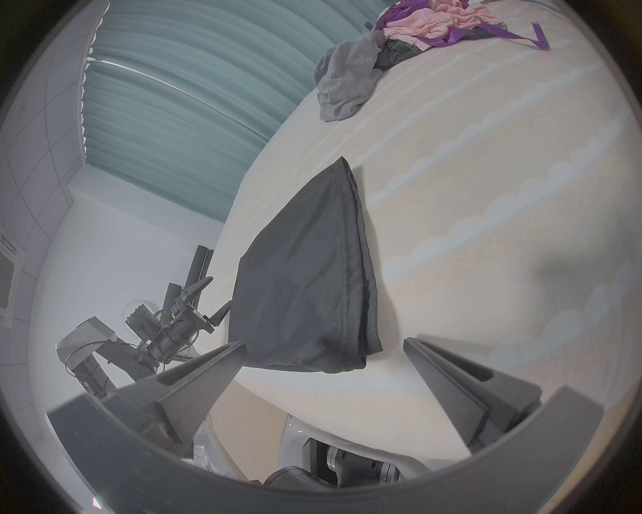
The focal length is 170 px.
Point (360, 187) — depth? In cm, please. Its depth is about 18.4 centimeters.
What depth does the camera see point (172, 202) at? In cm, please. The camera is 196.4 centimeters from point (172, 202).
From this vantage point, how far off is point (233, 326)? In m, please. Maybe 0.288 meters.
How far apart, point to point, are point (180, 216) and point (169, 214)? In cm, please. Best guess: 15.4 centimeters.
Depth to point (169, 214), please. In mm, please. It's 1919 millimeters away.
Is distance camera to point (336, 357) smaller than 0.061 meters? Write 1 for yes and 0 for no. 0
